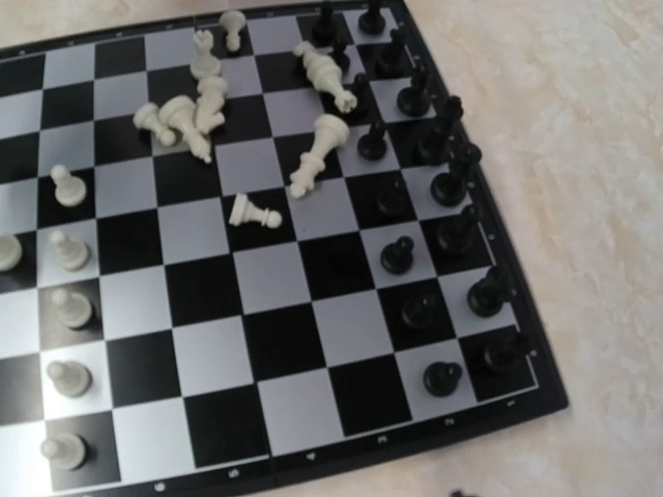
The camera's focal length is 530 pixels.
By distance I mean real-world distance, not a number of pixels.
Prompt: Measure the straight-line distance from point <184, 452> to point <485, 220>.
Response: Roughly 19 centimetres

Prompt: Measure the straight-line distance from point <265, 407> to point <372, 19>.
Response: Roughly 24 centimetres

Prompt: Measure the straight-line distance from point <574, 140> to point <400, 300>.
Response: Roughly 18 centimetres

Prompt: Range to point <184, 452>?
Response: Roughly 21 centimetres

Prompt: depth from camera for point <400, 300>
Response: Roughly 25 centimetres

